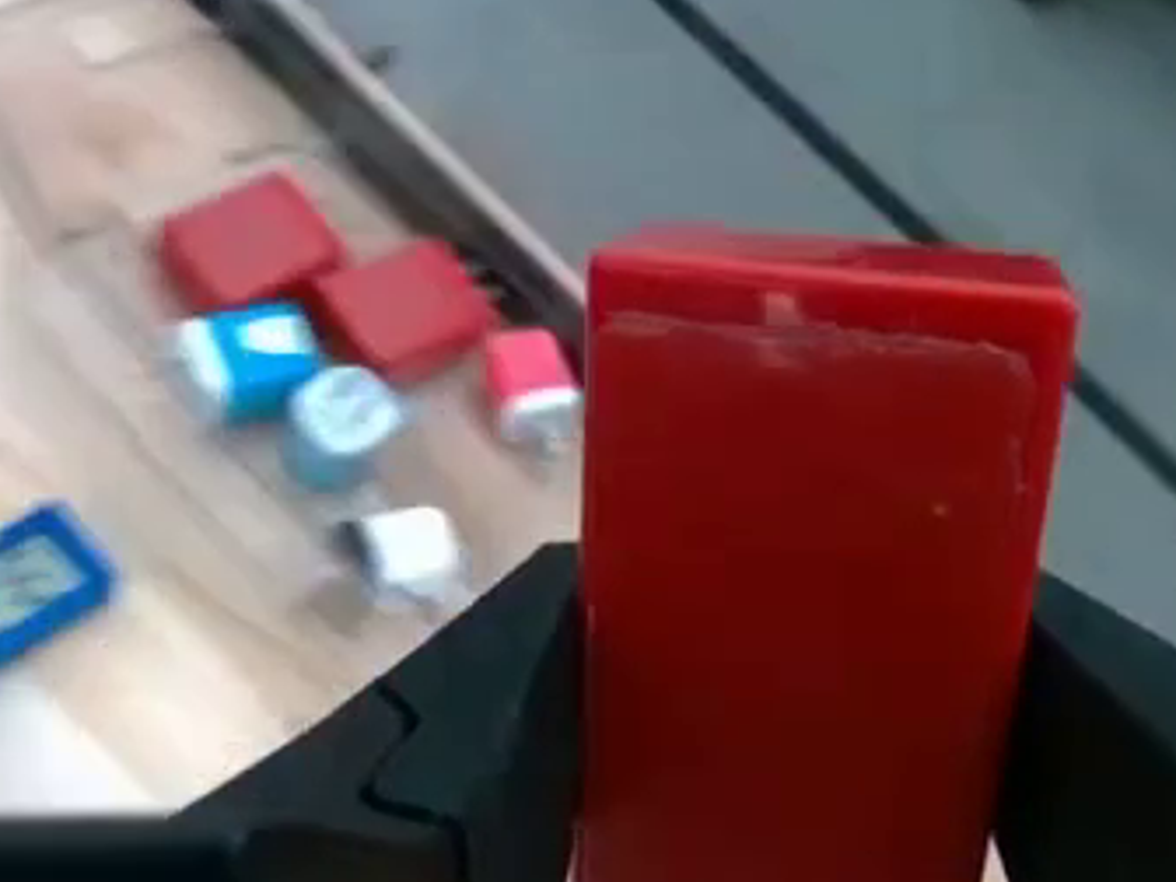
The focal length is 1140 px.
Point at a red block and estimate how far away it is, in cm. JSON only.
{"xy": [827, 376], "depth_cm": 8.2}
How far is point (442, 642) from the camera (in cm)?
8.2
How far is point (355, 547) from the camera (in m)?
0.384
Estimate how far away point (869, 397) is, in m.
0.082
